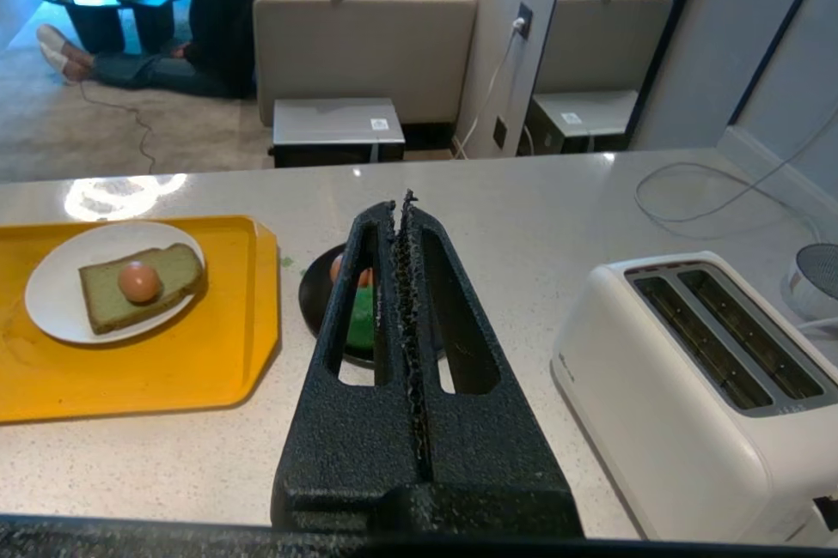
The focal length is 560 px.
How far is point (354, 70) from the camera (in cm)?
220.3
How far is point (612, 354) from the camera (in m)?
0.470
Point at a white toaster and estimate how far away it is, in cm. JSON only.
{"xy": [709, 386], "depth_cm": 38.7}
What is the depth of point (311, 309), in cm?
63.5
